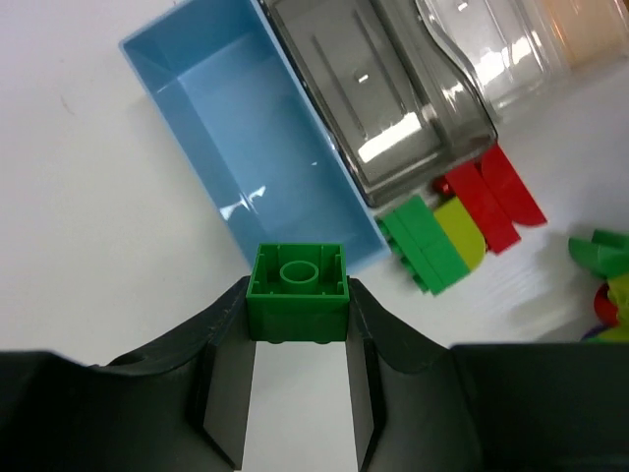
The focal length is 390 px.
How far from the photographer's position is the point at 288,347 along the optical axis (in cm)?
29.5

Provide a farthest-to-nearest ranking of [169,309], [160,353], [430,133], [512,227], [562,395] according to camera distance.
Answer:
[169,309] → [430,133] → [512,227] → [160,353] → [562,395]

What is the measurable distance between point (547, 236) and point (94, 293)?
1.115 feet

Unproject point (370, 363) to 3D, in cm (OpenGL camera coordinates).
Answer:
(1.0, -2.4, -7.2)

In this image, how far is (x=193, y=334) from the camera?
0.089 meters

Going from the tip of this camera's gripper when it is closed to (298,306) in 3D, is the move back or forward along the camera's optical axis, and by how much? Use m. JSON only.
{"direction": "back", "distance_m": 0.031}

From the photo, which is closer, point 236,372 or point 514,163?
point 236,372

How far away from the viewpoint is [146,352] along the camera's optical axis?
0.078 m

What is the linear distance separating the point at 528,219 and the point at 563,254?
6.0cm

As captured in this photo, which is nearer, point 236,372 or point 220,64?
point 236,372

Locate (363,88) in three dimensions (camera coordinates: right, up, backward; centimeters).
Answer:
(3.1, 10.1, -26.4)

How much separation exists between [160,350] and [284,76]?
0.227 meters

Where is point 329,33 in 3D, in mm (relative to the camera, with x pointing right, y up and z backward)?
(8, 137, -259)

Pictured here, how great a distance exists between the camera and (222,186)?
9.40 inches

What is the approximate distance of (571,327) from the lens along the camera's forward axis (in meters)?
0.284

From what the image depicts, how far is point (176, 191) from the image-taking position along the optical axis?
0.279m

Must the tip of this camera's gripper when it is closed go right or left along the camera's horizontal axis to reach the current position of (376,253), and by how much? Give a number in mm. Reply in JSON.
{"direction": "right", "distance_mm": 38}

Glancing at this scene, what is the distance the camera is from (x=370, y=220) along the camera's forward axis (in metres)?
0.208

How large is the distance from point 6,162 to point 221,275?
0.177 meters

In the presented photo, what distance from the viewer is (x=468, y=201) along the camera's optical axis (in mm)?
243

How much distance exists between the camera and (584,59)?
0.255 metres

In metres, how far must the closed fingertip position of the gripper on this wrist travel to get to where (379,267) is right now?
0.143

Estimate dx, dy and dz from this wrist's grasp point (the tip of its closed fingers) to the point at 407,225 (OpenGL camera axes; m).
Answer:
(0.064, 0.025, -0.097)

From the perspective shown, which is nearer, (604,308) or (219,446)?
(219,446)

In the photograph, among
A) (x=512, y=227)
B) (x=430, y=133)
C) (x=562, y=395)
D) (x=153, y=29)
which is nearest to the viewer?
(x=562, y=395)

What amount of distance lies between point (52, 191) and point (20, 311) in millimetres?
100

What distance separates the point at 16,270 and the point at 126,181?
11.4cm
